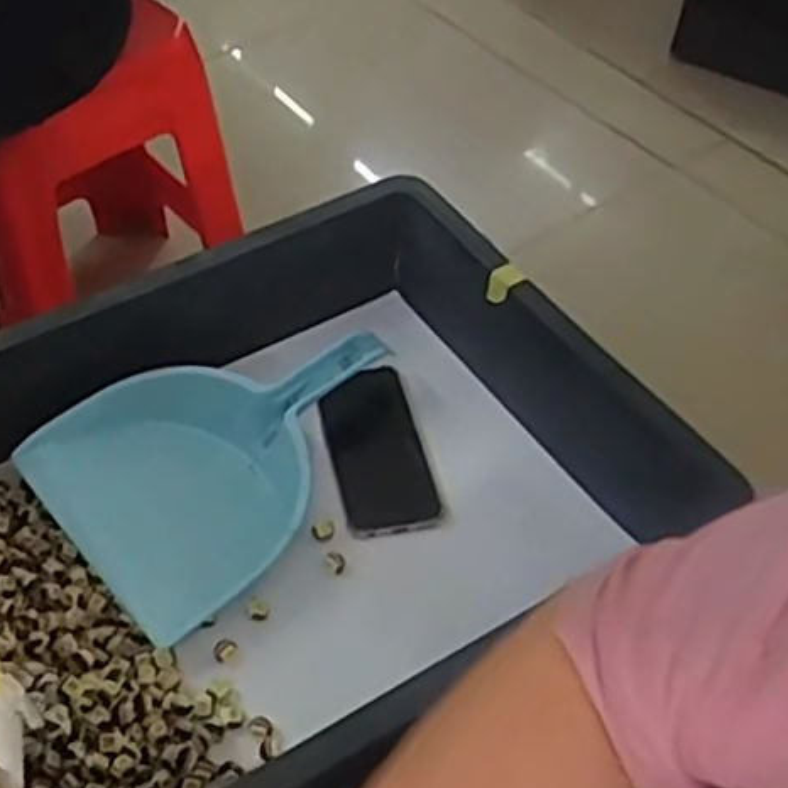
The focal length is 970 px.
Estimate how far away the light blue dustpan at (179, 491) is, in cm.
76.8
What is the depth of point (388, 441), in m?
0.790
